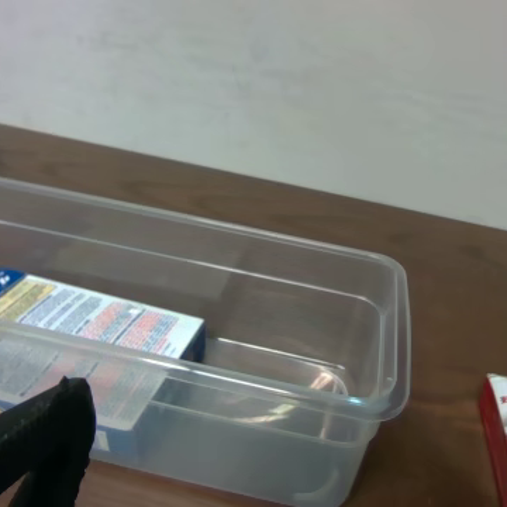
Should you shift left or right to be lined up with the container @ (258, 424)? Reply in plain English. The lateral correction needed for the container @ (258, 424) is to the left.
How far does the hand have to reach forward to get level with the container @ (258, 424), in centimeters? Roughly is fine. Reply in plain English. The forward offset of the container @ (258, 424) from the gripper's fingertips along the tool axis is 9 cm.
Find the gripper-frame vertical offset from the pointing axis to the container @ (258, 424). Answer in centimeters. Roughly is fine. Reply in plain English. For the arm to point straight at the container @ (258, 424), its up/down shift in the tool frame is 9 cm down.
